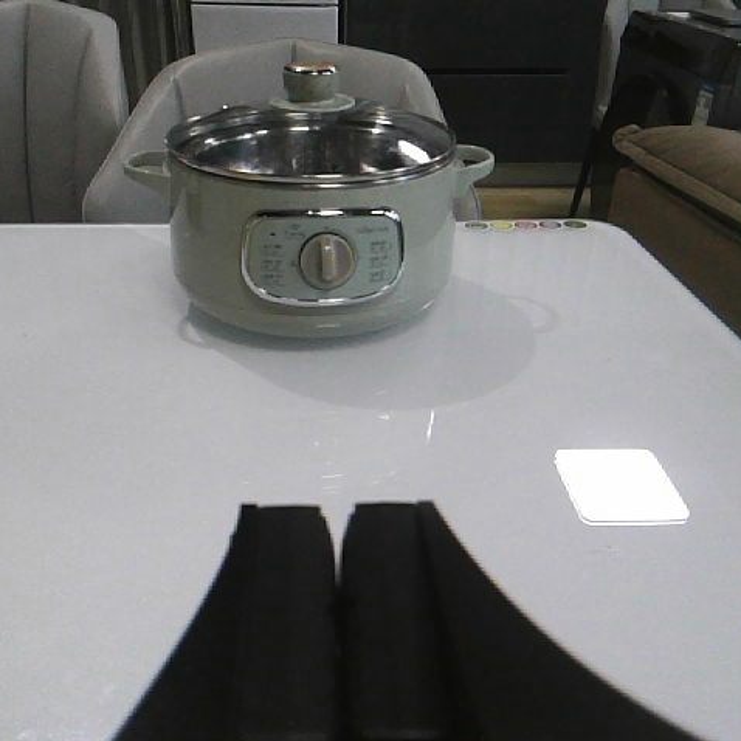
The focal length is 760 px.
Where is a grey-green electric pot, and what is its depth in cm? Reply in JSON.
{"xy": [312, 220], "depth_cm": 54.0}
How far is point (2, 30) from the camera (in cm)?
141.0
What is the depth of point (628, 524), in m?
0.433
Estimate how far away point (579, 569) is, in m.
0.399
